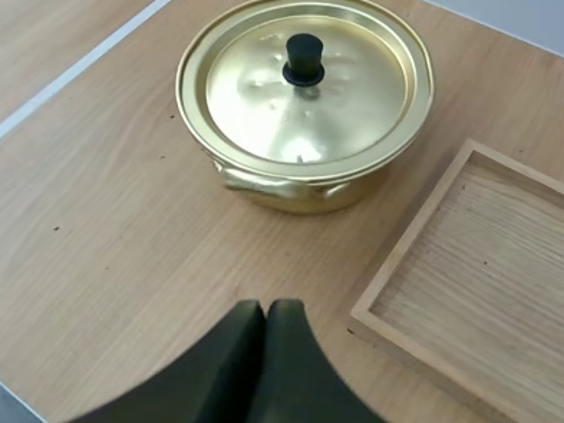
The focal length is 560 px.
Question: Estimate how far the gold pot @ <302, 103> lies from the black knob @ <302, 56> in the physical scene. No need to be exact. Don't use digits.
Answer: Three centimetres

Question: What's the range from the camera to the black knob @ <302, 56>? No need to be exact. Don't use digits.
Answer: Thirty-four centimetres

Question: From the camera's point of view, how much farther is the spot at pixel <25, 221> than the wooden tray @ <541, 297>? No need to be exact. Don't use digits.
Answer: Seven centimetres

